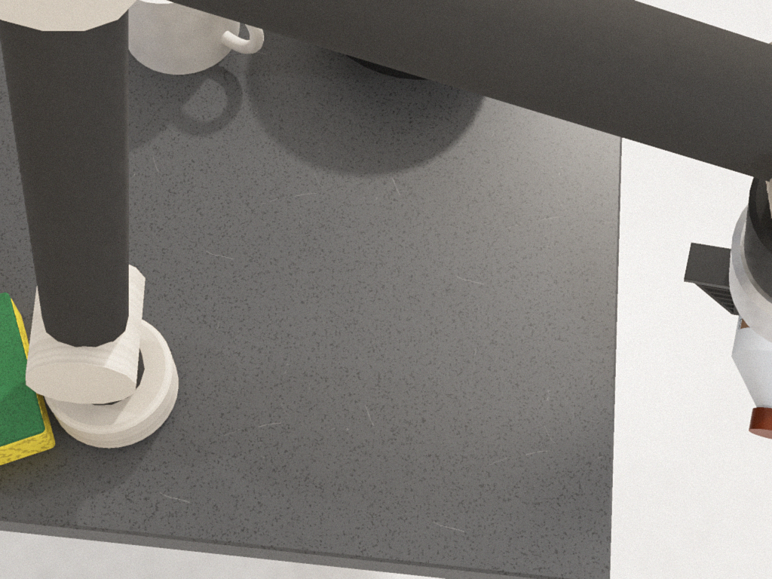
Need the closer of the mug @ <183, 37> and pixel <117, 353> to the camera.
pixel <117, 353>

Quick check: how far is the mug @ <183, 37> from pixel <264, 568>? Measure in metres.
0.874

What's the camera's distance to pixel <320, 255>? Measure in metres.
0.889

Need depth of pixel <349, 251> from the camera. Measure in metres.
0.891

